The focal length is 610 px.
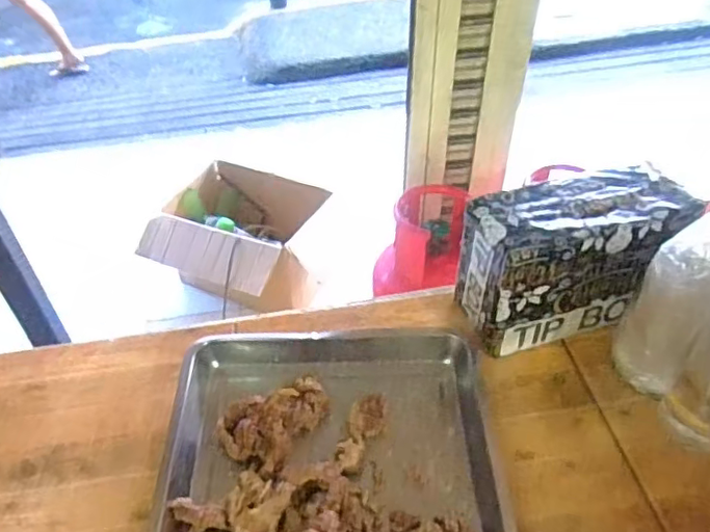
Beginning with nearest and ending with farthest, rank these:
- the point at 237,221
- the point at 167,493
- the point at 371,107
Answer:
the point at 167,493, the point at 237,221, the point at 371,107

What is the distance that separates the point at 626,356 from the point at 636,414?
0.212 feet

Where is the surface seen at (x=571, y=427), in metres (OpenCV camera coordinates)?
(0.239, 0.180, 0.685)

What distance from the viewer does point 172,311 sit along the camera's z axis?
1.896m

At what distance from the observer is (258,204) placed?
201.8cm

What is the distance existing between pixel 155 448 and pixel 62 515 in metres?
0.109

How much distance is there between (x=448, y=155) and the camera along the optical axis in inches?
58.52

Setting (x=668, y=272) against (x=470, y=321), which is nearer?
(x=668, y=272)

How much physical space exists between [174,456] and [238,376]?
0.439ft

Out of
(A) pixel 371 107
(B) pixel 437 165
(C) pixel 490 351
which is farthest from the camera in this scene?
(A) pixel 371 107

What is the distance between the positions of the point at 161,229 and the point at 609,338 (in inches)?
52.52

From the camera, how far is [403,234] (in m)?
1.401

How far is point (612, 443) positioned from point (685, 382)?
0.100 meters

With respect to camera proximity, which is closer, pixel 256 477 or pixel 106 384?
pixel 256 477

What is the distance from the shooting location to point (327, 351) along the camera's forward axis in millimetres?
740

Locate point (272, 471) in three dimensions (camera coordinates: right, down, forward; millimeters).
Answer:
(-83, 206, 603)

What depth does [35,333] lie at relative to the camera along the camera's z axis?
1.488 meters

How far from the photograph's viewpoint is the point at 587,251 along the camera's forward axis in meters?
0.656

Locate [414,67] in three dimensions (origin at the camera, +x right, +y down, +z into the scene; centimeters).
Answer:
(12.6, -42.7, 130.5)

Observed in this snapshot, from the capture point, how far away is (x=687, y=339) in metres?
0.620

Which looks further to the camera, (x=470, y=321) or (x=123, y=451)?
(x=470, y=321)

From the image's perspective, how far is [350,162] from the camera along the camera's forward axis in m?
1.994

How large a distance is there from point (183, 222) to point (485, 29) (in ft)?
3.163
